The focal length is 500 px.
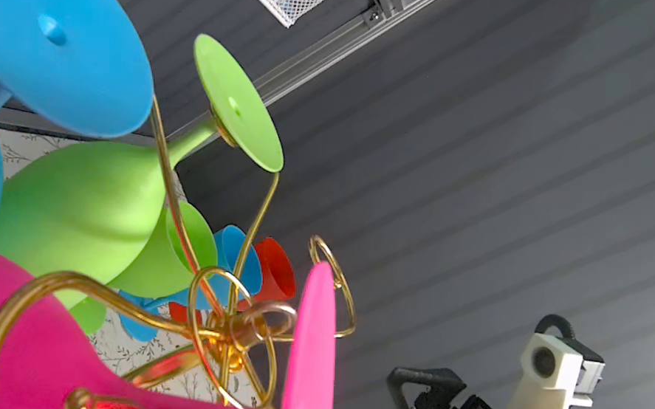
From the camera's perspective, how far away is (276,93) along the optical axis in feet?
2.884

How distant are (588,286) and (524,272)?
0.280ft

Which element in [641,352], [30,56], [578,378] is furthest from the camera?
[641,352]

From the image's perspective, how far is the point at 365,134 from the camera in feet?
2.791

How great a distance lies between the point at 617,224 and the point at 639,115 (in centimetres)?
14.5

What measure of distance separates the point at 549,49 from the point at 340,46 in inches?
12.36

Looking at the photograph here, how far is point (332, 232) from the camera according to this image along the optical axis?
2.836ft

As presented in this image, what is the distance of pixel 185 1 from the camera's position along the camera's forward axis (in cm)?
56.7

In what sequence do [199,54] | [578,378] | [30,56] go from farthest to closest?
1. [578,378]
2. [199,54]
3. [30,56]

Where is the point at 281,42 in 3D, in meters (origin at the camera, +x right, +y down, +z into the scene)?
(-0.077, -0.240, 0.789)

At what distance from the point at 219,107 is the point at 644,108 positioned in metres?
0.718

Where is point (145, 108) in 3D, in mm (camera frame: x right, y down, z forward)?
(-65, -32, 170)

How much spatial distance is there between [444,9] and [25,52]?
2.545 feet

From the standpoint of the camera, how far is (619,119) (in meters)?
0.757

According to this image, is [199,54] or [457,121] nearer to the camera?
[199,54]

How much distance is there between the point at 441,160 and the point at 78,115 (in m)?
0.722

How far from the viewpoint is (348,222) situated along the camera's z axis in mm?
858

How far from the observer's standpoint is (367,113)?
2.788 feet

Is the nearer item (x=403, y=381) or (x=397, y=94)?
(x=403, y=381)

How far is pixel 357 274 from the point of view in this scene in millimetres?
853

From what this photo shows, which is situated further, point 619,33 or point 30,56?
point 619,33

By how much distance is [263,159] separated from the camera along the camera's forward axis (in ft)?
0.839

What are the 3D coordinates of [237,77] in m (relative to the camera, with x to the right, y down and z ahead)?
(-0.051, -0.065, 0.269)
